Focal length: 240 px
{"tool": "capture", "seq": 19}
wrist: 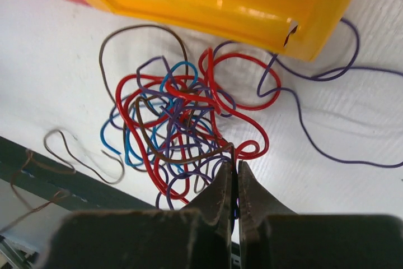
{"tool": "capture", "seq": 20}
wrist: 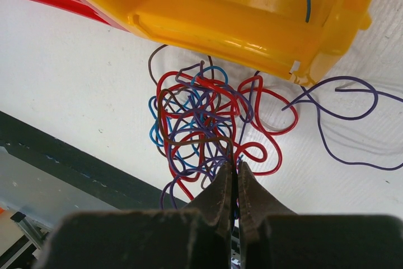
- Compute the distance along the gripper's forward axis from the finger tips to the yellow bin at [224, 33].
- 0.04 meters
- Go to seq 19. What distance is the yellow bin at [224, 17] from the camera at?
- 0.11 meters
